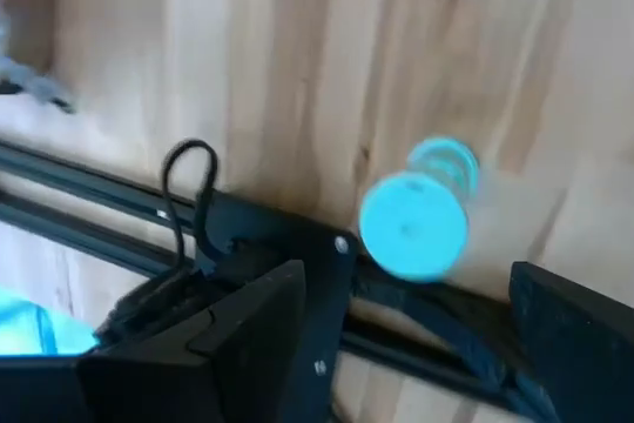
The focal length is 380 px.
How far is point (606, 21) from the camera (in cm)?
18.9
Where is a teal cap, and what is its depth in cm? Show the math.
Position in the image: (416, 226)
Opposite edges: (365, 197), (459, 255)
Apparent size = √((459 - 365)² + (255 - 197)²) = 110 px
Real size ≈ 4.3 cm
Depth = focal length · real size / apparent size = 380 · 4.3 / 110 = 14.9 cm
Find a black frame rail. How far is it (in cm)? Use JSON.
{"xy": [134, 201], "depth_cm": 30.6}
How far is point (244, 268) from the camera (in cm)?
24.6
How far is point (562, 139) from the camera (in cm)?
21.2
